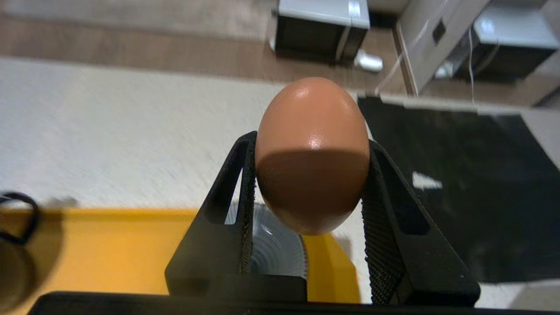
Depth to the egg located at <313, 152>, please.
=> 0.089 metres
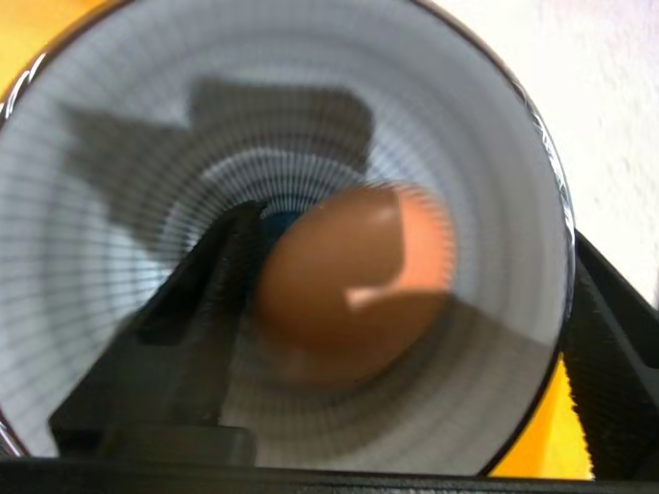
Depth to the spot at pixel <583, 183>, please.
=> 0.205 metres
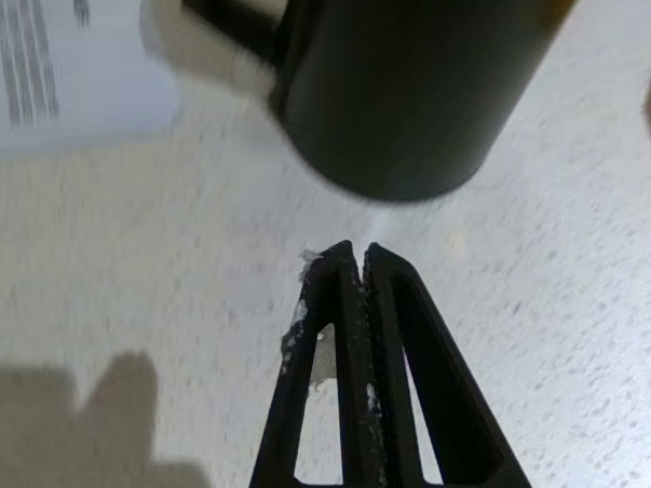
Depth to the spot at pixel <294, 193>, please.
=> 0.407 metres
